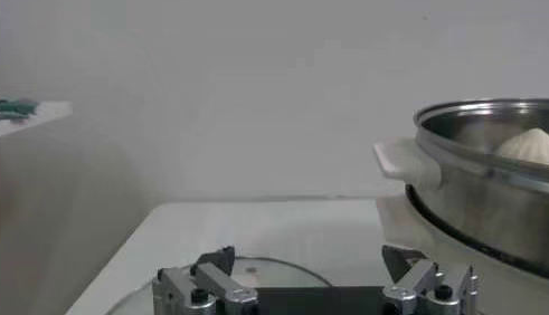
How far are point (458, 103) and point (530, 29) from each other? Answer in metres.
0.313 m
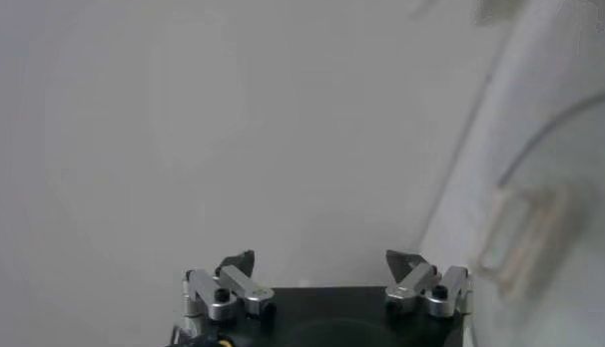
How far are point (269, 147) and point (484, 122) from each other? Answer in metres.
0.395 m
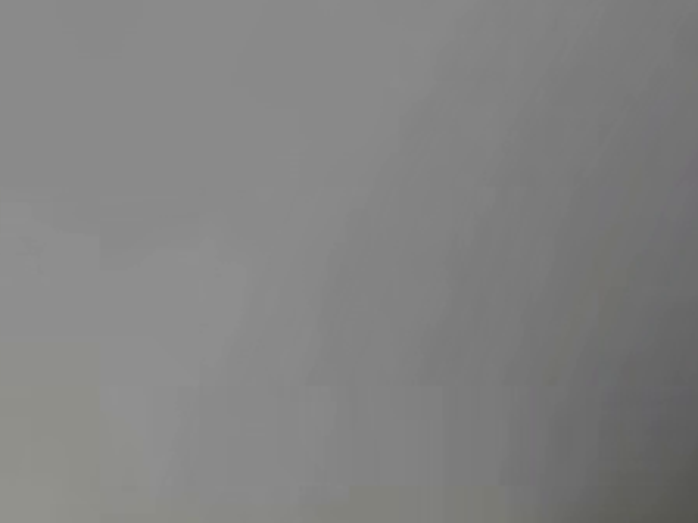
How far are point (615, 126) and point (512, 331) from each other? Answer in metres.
0.170 m
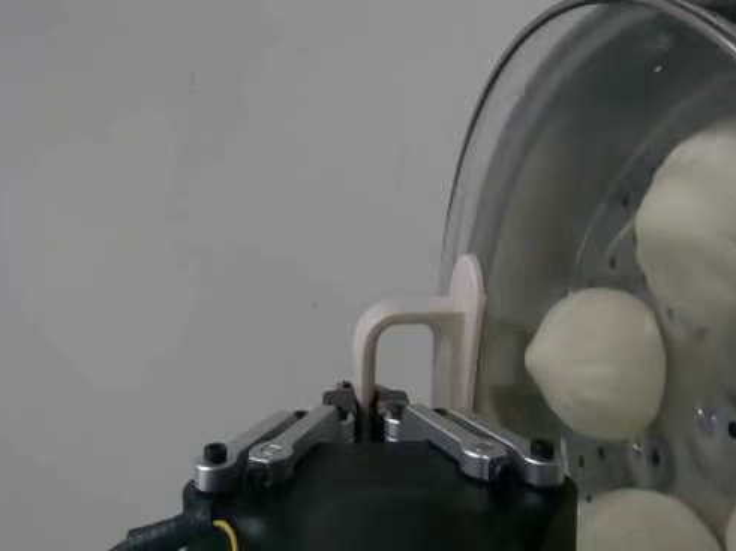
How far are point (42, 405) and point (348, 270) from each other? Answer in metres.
0.373 m
